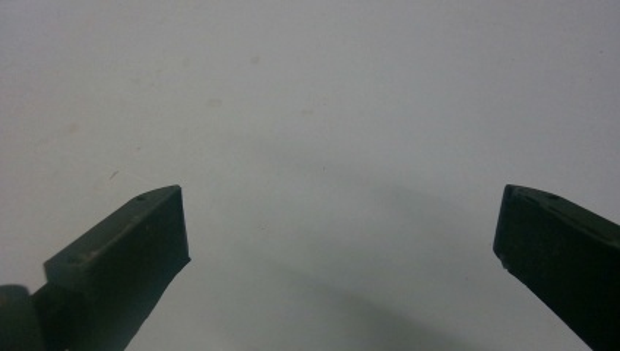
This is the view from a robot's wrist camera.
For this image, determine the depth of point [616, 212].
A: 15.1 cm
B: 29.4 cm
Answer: A: 15.1 cm
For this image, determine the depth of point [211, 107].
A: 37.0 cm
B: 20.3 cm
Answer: B: 20.3 cm
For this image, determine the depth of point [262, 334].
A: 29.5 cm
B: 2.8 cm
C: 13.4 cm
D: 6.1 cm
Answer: C: 13.4 cm
